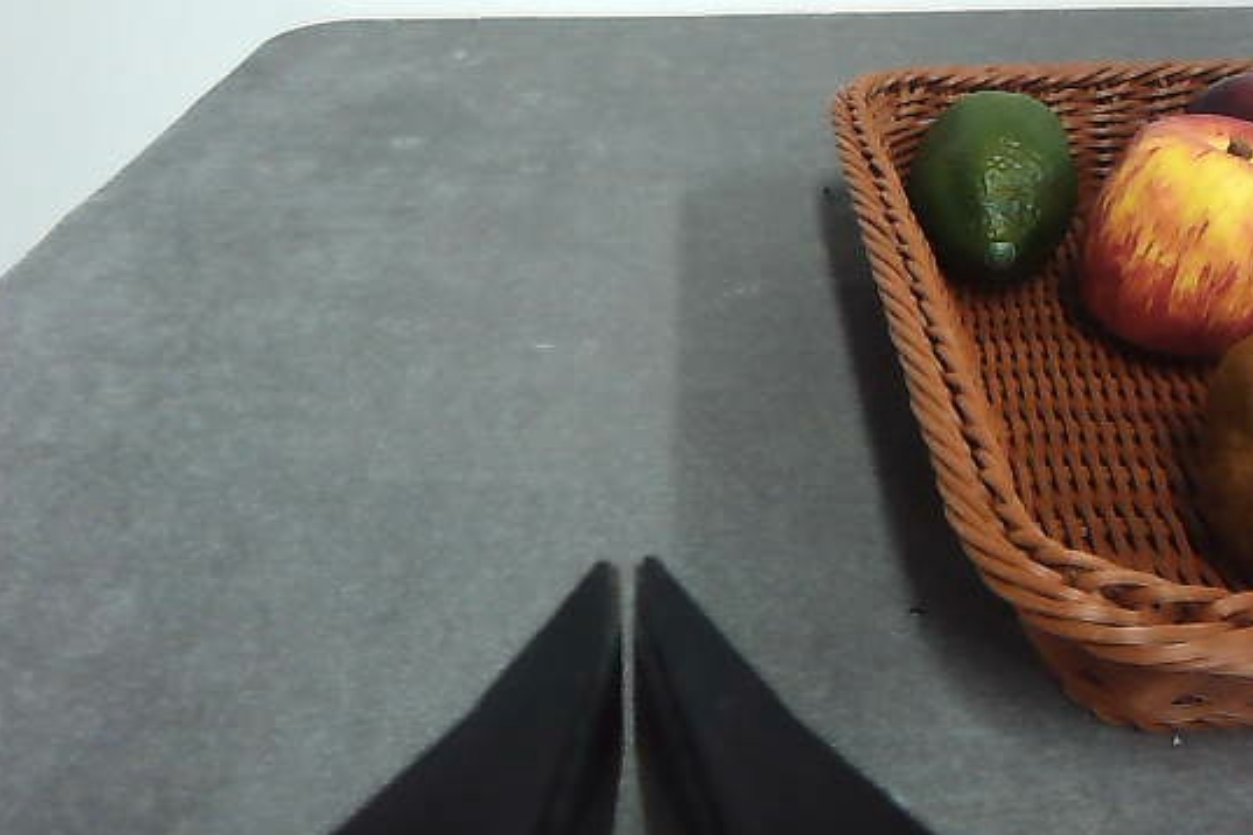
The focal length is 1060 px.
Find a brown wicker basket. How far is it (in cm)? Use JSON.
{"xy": [1060, 430], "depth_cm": 31.1}
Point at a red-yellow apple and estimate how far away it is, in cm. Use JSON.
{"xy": [1214, 225], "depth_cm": 30.0}
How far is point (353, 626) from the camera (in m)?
0.269
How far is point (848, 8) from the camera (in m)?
0.704
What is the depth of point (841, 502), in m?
0.303
